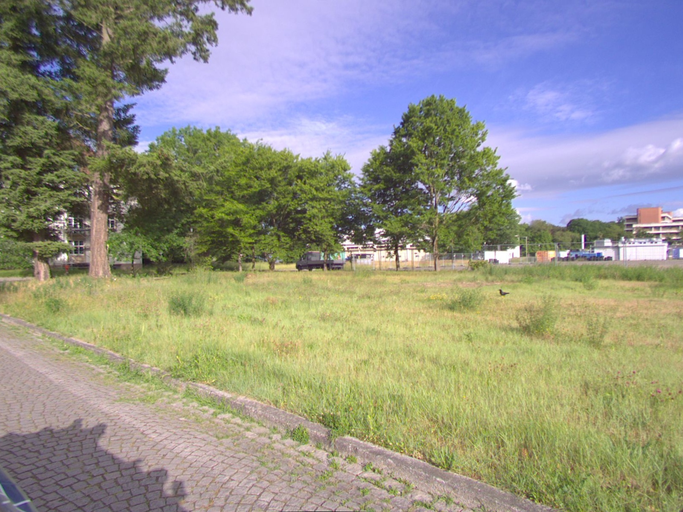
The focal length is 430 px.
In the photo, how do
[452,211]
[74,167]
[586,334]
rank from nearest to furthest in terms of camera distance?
[586,334] → [74,167] → [452,211]

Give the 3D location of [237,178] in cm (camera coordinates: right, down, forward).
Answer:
(-879, -634, 3544)

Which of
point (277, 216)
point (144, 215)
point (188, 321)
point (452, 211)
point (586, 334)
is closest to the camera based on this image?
point (586, 334)

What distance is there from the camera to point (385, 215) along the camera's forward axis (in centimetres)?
2821

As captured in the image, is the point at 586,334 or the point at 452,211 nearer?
the point at 586,334

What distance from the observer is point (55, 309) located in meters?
10.2

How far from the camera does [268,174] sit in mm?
33278

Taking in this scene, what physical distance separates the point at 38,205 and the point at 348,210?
67.3 ft

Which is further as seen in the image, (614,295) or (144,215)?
(144,215)

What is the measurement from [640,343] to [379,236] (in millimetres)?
24786

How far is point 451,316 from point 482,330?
5.59 ft

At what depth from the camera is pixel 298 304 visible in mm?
11877

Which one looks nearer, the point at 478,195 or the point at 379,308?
the point at 379,308

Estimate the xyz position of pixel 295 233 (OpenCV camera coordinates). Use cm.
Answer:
(-410, -196, 3793)

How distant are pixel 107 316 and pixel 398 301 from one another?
791 centimetres

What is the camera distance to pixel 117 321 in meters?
8.48

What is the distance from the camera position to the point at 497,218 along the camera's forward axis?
26545 millimetres

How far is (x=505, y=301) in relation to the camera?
12.9 metres

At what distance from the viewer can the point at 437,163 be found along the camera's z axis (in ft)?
82.9

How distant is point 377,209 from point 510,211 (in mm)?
8149

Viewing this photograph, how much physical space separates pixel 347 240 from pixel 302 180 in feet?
20.7

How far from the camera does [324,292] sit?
629 inches

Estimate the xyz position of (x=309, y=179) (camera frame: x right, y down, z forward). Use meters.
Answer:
(-2.61, -6.15, 35.00)
